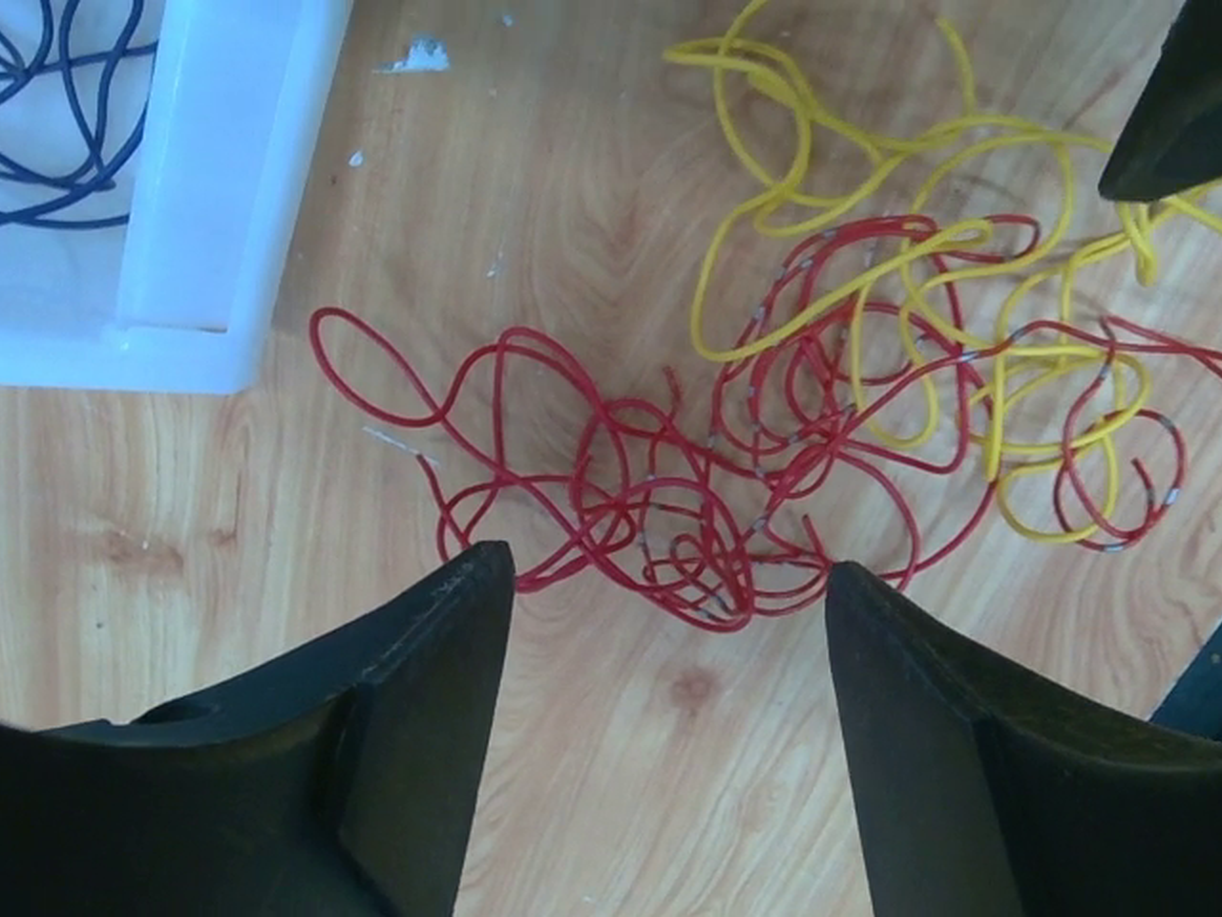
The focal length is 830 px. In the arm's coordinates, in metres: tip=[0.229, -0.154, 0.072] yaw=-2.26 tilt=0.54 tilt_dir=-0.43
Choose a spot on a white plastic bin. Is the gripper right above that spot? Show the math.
White plastic bin: pixel (125, 306)
Where the gripper would land: (709, 458)
Error right in the picture ≈ -0.112 m
Error up in the picture ≈ 0.041 m
Picture right, in the arm's axes = (cos(yaw), sin(yaw)) = (cos(-2.26), sin(-2.26)) = (-0.636, -0.772)
Picture up, in the arm's axes = (-sin(yaw), cos(yaw)) = (0.772, -0.636)
Move = error right × picture right + error up × picture up = -0.112 × (-0.636, -0.772) + 0.041 × (0.772, -0.636) = (0.103, 0.060) m
New position = tip + move = (0.229, -0.154) + (0.103, 0.060) = (0.332, -0.094) m
Distance to move = √(0.103² + 0.060²) = 0.119 m
Lined up (within 0.02 m)? 0.119 ≥ 0.02, so no
